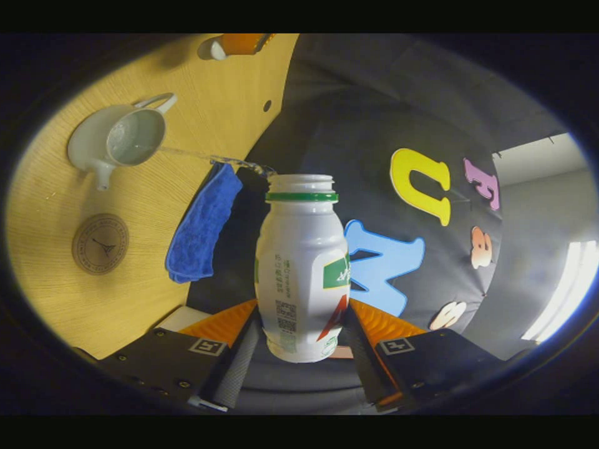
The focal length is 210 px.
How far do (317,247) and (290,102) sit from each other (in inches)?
25.75

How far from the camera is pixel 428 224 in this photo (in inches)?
22.47

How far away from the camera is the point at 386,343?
0.232 ft

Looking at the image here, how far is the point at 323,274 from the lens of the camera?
0.330ft

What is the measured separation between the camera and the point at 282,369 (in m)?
0.42

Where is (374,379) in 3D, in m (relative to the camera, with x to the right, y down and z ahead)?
(0.032, 0.071, 0.056)

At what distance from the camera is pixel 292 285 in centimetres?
10.0

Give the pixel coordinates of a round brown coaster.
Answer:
[100,243]

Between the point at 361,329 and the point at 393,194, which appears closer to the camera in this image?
the point at 361,329

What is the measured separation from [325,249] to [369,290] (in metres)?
0.51

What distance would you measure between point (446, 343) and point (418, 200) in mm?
624

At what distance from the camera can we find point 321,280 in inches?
3.97

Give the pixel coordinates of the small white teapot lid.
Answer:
[221, 52]

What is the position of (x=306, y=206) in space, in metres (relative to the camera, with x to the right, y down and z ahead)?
(0.003, -0.010, 0.101)

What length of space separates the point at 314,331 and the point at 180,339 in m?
0.08

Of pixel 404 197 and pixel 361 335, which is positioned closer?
pixel 361 335

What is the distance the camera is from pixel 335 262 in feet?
0.34

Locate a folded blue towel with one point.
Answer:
(197, 234)

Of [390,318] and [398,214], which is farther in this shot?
[398,214]

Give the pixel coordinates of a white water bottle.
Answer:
(300, 268)

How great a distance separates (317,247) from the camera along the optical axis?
0.322 ft
